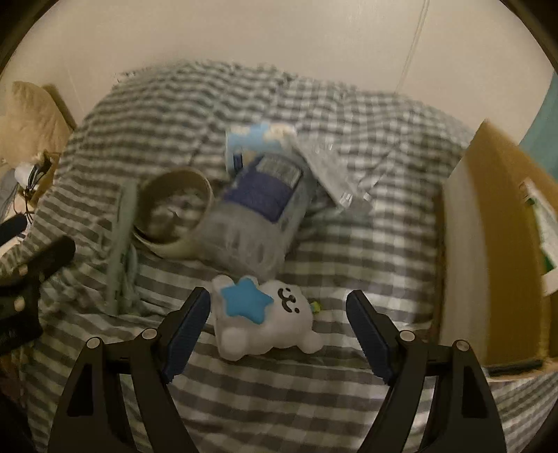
Tell me whether the spot at pixel column 418, row 150 is closer to the camera than the spot at pixel column 352, row 97. Return a boolean.
True

The spot at pixel column 344, row 141 — depth? Answer in inches. Roughly is fine.
8 inches.

Find the distance between the spot at pixel column 237, row 266 and the camera. Answer in inches. Roughly is fine.
5 inches.

Figure out whether the spot at pixel column 315, row 147 or the spot at pixel column 369, row 141 is nearer the camera.
The spot at pixel column 315, row 147.

What depth would a depth sensor at the camera report for the spot at pixel column 241, row 125? Answer in inches. Roughly is fine.
9 inches.

